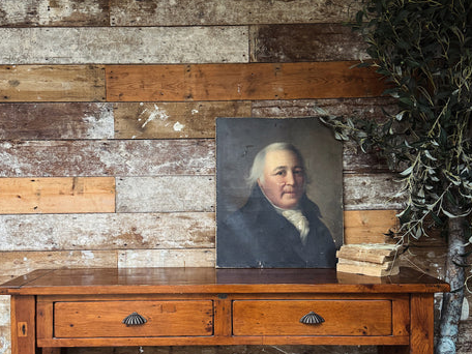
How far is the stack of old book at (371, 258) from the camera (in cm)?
216.6
